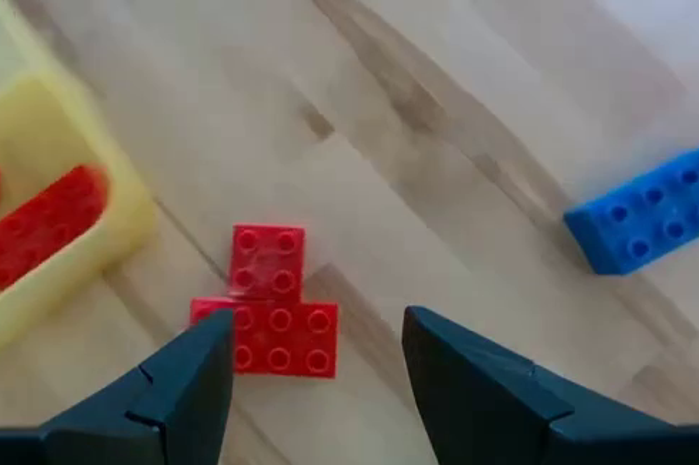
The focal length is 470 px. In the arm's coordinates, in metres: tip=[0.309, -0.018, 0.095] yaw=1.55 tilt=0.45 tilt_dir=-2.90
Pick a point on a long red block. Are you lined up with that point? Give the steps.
Long red block: pixel (284, 333)
Spot straight below the gripper: (338, 314)
Offset right in the picture ≈ -0.023 m
Offset up in the picture ≈ -0.007 m
Picture right, in the arm's axes = (cos(yaw), sin(yaw)) = (cos(1.55), sin(1.55)) = (0.021, 1.000)
Picture up, in the arm's axes = (-sin(yaw), cos(yaw)) = (-1.000, 0.021)
Move = offset right · picture right + offset up · picture up = -0.023 · (0.021, 1.000) + (-0.007) · (-1.000, 0.021) = (0.007, -0.023) m
Target = tip + move = (0.309, -0.018) + (0.007, -0.023) = (0.316, -0.041) m
Length of the move = √(0.007² + (-0.023)²) = 0.024 m
Lined up (within 0.02 m)? 0.024 ≥ 0.02, so no
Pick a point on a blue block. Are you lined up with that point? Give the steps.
Blue block: pixel (684, 198)
Spot straight below the gripper: (338, 314)
Offset right in the picture ≈ 0.140 m
Offset up in the picture ≈ 0.048 m
Picture right, in the arm's axes = (cos(yaw), sin(yaw)) = (cos(1.55), sin(1.55)) = (0.021, 1.000)
Picture up, in the arm's axes = (-sin(yaw), cos(yaw)) = (-1.000, 0.021)
Move = offset right · picture right + offset up · picture up = 0.140 · (0.021, 1.000) + 0.048 · (-1.000, 0.021) = (-0.045, 0.141) m
Target = tip + move = (0.309, -0.018) + (-0.045, 0.141) = (0.264, 0.123) m
Length of the move = √((-0.045)² + 0.141²) = 0.148 m
Lined up (within 0.02 m)? 0.148 ≥ 0.02, so no
